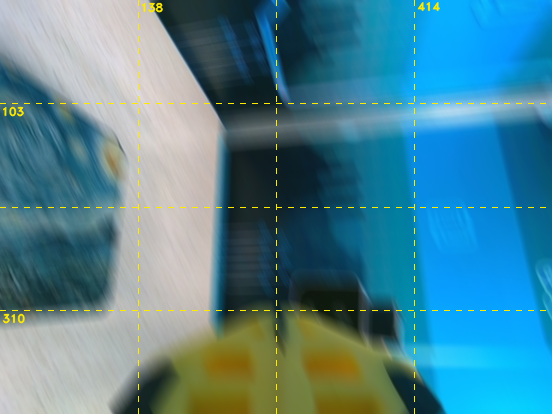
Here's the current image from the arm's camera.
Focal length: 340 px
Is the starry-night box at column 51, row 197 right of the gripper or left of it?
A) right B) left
B) left
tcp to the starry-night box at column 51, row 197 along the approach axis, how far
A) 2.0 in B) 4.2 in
B) 4.2 in
